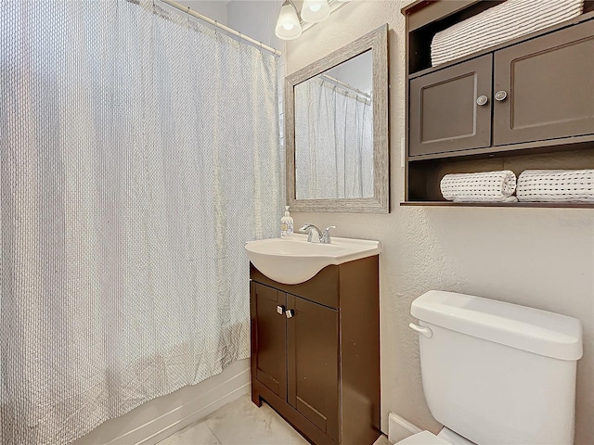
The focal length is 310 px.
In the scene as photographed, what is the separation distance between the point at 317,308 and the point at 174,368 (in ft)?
2.49

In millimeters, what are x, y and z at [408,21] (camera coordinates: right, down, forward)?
(418, -750, 1149)

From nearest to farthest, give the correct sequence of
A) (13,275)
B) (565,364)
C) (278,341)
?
(565,364) → (13,275) → (278,341)

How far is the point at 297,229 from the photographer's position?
1.87 metres

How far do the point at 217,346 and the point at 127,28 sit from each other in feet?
4.98

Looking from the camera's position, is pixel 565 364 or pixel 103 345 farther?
pixel 103 345

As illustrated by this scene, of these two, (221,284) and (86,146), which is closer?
(86,146)

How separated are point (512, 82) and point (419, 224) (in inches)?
23.1

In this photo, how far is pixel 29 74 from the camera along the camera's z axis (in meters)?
1.05

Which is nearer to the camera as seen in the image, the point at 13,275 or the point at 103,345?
the point at 13,275

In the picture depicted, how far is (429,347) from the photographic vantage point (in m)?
1.05

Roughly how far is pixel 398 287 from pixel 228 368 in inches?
41.6

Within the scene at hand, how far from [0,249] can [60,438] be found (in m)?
0.73

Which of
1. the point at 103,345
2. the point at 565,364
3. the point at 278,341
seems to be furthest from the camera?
the point at 278,341

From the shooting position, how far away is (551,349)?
31.3 inches

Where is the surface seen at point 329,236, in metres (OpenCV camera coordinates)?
(0.17, 0.07, 1.58)

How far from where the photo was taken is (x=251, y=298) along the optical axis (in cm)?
168

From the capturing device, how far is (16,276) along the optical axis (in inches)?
41.0

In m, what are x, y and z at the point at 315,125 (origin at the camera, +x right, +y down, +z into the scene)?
(0.10, -0.54, 1.73)

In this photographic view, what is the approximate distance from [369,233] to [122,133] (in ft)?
3.82

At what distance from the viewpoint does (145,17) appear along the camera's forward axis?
1.32m

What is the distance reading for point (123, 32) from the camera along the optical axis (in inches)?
49.6

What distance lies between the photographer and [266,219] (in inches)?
71.4
